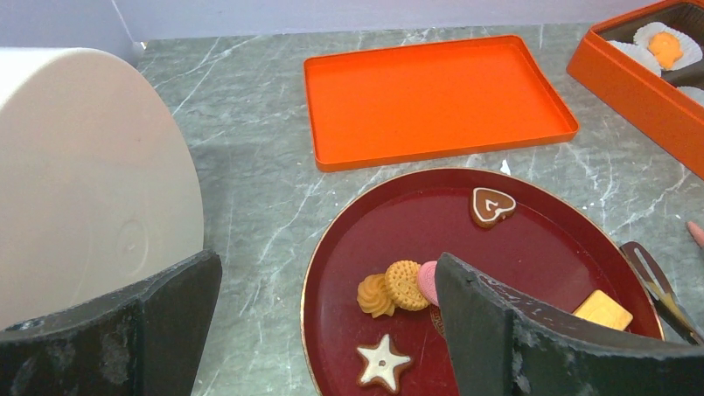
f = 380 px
Q1. If the star at pixel x=385, y=363 is to end up where the brown heart cookie at pixel x=493, y=204 is now, must it go left or right in the camera view?
A1. right

Q2. From the viewpoint of someone looking back toward the camera, is the star at pixel x=385, y=363 right of the brown heart cookie at pixel x=493, y=204?
A2. yes

Q3. If you scatter-plot the objects' pixel coordinates on matplotlib's default y-up axes without inverting them, which of the brown heart cookie at pixel x=493, y=204 or the star at pixel x=385, y=363 is plotted lower?
A3. the brown heart cookie

